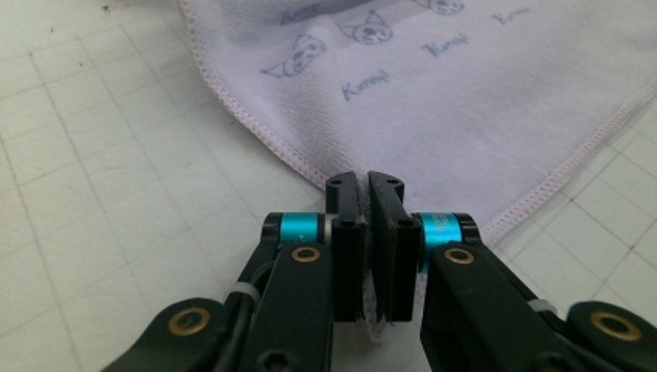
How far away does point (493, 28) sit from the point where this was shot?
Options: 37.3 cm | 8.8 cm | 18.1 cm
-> 18.1 cm
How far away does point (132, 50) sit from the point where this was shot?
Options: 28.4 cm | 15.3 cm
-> 15.3 cm
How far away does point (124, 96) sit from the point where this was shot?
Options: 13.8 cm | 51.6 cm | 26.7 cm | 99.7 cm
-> 13.8 cm
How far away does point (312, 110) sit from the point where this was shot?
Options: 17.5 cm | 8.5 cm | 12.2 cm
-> 12.2 cm
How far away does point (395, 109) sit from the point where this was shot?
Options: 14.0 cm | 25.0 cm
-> 14.0 cm
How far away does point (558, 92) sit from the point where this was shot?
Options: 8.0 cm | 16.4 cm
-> 16.4 cm
